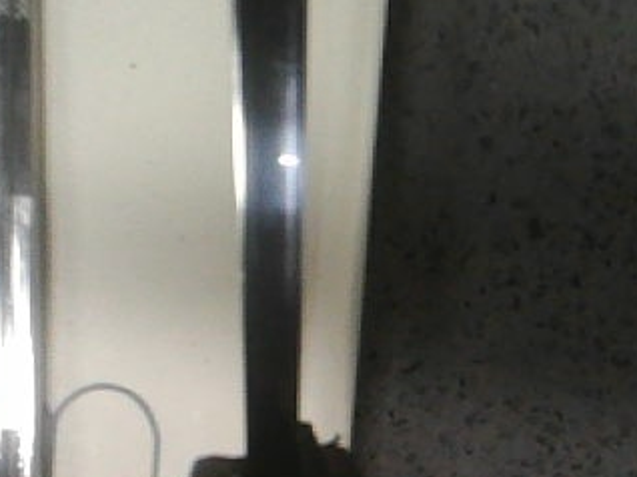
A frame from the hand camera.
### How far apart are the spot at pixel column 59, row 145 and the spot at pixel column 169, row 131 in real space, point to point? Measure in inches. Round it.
Around 1in.

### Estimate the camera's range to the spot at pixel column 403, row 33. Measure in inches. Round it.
I'd say 8in.

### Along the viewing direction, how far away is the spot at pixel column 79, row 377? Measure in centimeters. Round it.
It's about 20cm away.

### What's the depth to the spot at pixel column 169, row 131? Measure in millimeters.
199mm.

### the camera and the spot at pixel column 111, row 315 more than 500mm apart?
no

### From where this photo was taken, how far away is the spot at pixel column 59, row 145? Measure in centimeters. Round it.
About 20cm from the camera.

